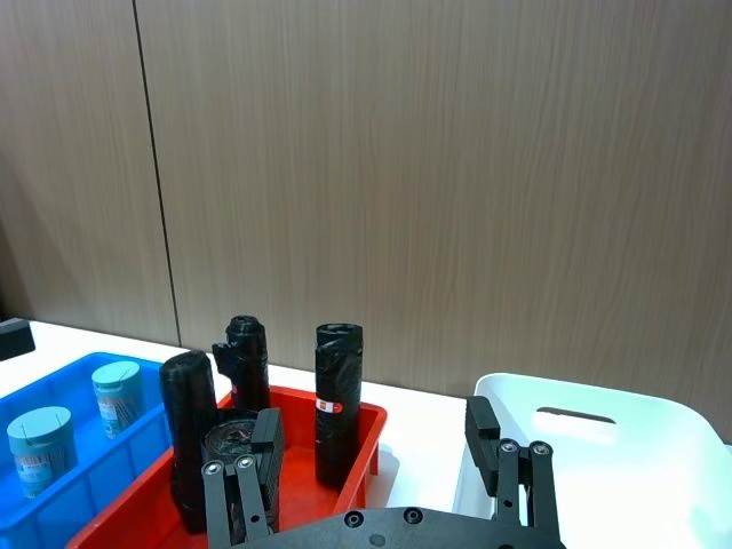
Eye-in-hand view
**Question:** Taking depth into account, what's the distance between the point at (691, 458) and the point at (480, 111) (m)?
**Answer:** 0.393

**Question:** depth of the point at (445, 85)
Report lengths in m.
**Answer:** 0.507

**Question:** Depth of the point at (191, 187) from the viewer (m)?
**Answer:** 0.652

